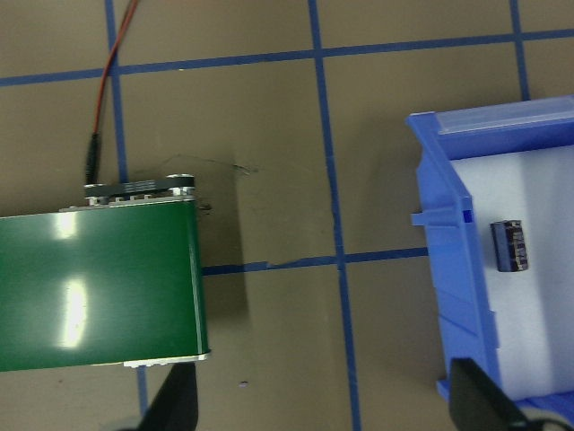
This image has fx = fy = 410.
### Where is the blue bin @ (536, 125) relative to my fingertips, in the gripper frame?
23.7 centimeters to the right, 12.5 centimeters up, 26.9 centimeters forward

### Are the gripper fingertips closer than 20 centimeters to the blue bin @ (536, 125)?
no

